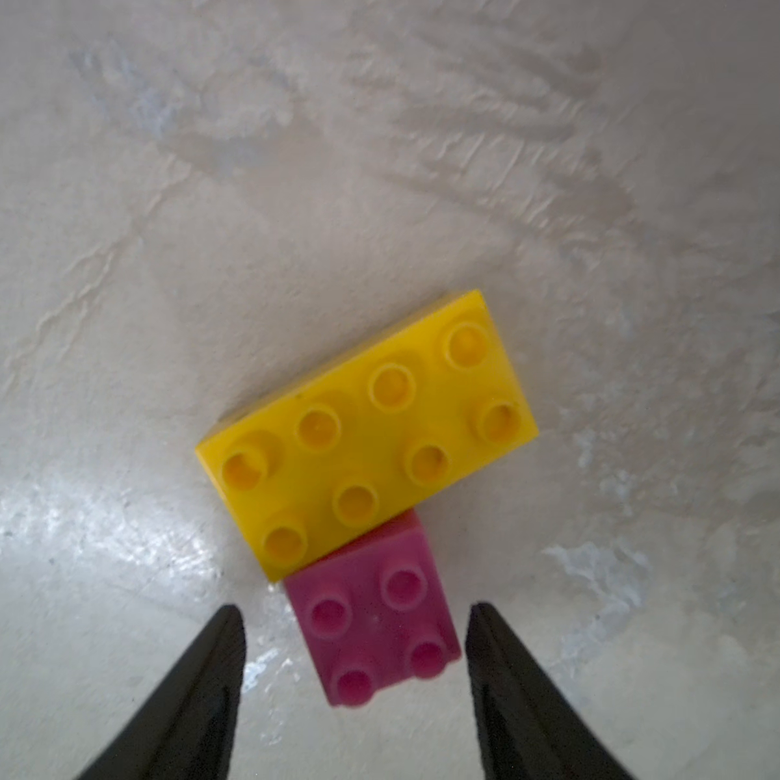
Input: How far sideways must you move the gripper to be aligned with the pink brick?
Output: right: 0.004 m
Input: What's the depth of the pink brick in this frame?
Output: 0.096 m
